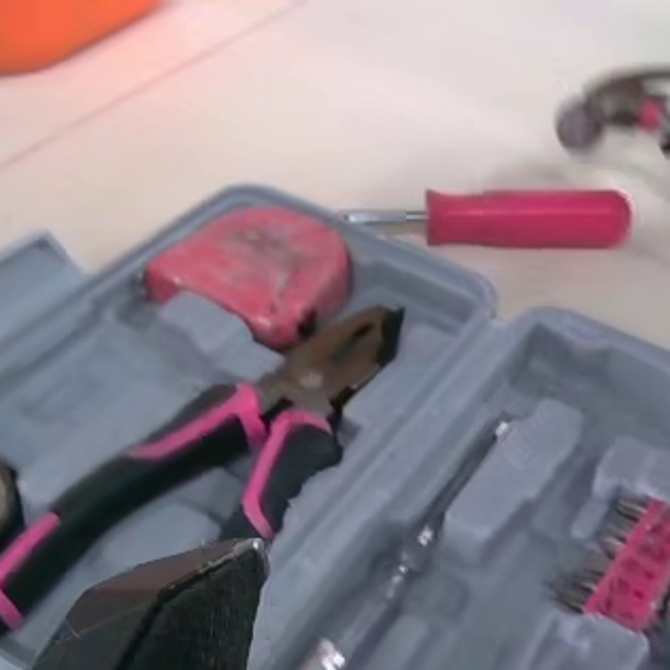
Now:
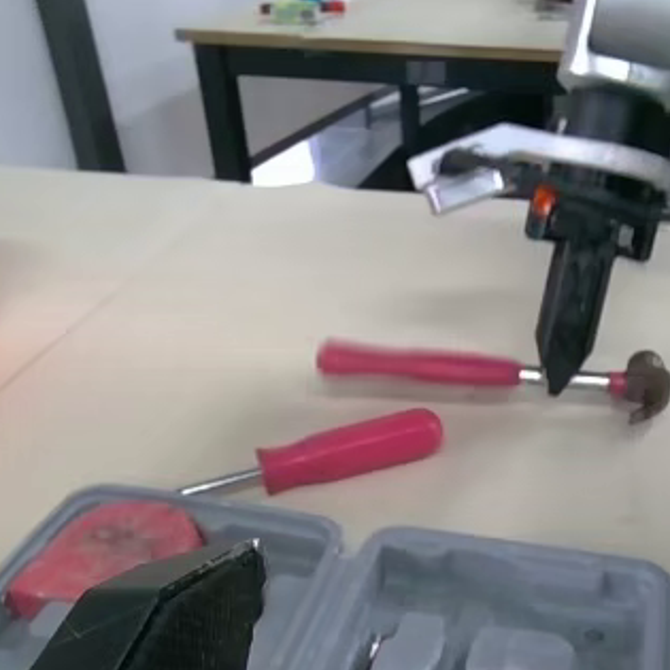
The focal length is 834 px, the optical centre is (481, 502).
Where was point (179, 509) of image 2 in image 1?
[334, 231]
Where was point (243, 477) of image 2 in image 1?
[407, 217]
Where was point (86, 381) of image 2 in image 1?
[266, 81]
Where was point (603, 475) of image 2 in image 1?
out of view
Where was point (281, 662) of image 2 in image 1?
[404, 412]
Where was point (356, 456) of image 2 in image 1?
[531, 225]
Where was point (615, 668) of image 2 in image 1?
out of view
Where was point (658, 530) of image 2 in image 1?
out of view
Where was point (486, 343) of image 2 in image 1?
out of view
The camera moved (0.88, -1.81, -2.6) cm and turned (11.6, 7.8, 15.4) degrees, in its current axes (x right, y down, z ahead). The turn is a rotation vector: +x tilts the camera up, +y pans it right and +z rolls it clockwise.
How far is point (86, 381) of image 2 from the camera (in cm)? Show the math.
In image 1: (266, 81)
Lens distortion: too large to triangulate
Depth by eye: about 44.7 cm
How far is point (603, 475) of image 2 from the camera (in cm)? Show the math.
In image 1: out of view, so can't triangulate
Depth by eye: about 39.0 cm
